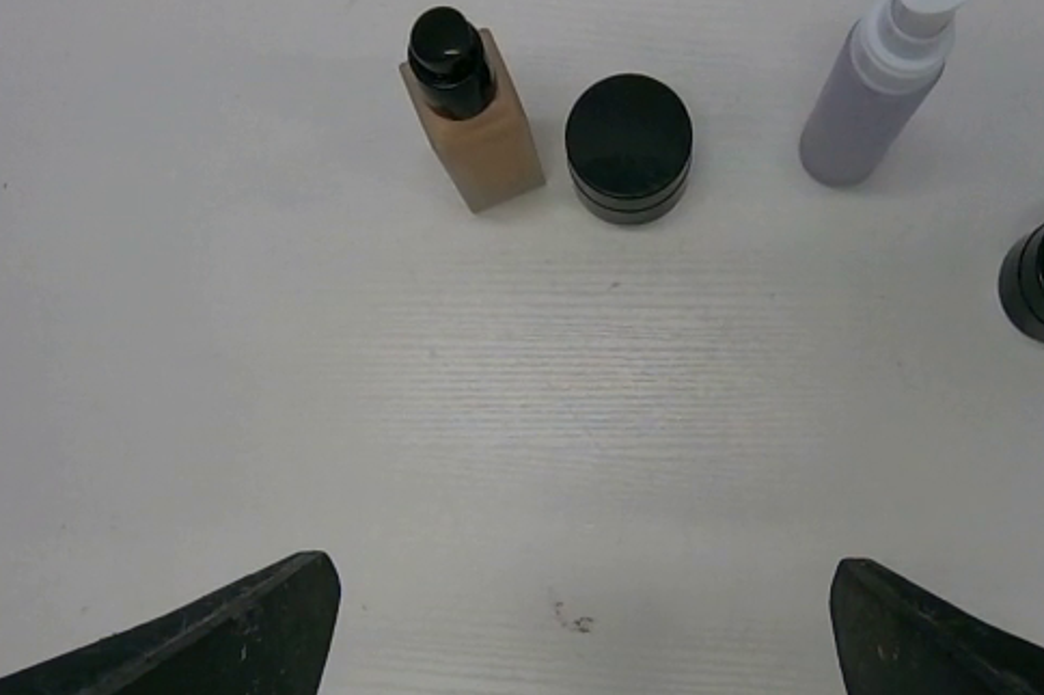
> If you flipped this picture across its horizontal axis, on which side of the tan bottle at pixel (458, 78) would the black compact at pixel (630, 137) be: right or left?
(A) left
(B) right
B
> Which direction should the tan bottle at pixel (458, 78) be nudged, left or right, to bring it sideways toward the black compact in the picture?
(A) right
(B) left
A
